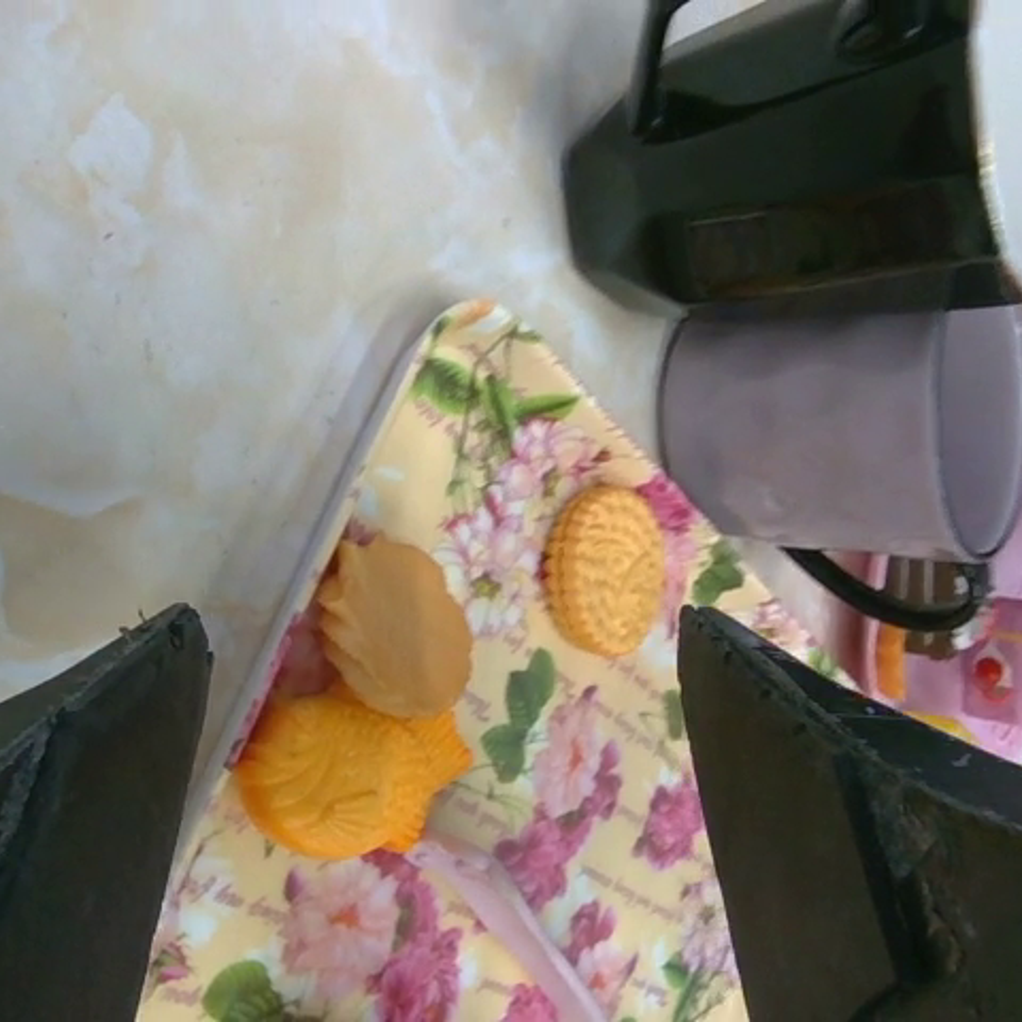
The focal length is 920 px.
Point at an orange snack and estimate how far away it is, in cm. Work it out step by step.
Location: (341, 771)
Opposite edges: (332, 859), (365, 705)
Apparent size = sqrt((365 - 332)**2 + (859 - 705)**2) = 157 px
Physical size ~ 3.1 cm
Distance from the camera = focal length * physical size / apparent size = 920 * 3.1 / 157 = 18.2 cm
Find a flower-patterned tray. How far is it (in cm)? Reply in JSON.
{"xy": [297, 937], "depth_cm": 20.0}
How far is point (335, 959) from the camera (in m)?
0.207
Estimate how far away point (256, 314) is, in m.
0.193
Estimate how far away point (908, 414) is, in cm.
23.5
